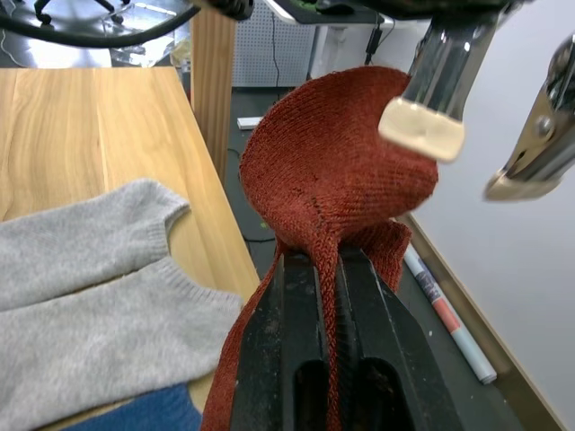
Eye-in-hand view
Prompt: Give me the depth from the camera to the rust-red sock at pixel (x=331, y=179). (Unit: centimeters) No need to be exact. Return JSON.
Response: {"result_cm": 9}

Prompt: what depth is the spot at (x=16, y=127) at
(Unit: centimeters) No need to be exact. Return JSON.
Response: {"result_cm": 36}

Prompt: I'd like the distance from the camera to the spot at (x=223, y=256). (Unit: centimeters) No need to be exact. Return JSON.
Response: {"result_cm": 29}

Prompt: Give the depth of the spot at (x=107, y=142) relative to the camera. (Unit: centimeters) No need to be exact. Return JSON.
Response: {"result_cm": 37}

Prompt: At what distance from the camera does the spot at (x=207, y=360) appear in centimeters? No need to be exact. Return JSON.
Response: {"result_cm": 22}

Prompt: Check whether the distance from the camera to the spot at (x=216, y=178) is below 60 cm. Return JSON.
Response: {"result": true}

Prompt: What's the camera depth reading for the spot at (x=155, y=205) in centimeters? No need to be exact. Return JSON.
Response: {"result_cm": 30}

